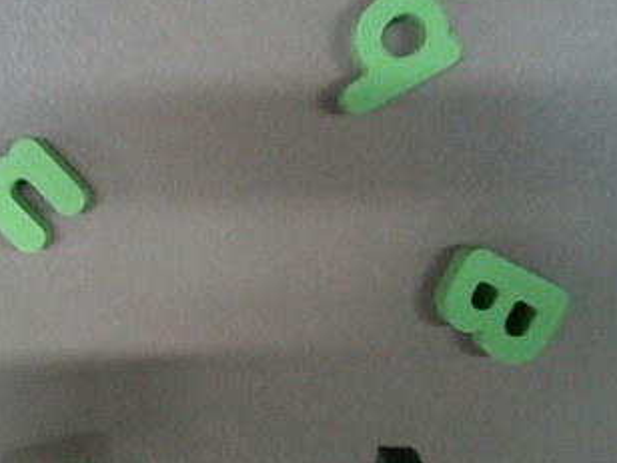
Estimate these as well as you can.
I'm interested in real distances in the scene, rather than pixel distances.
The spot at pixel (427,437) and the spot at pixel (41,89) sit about 0.15 meters from each other.
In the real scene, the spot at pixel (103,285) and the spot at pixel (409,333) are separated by 0.09 meters, point to point.
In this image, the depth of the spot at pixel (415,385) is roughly 0.23 meters.
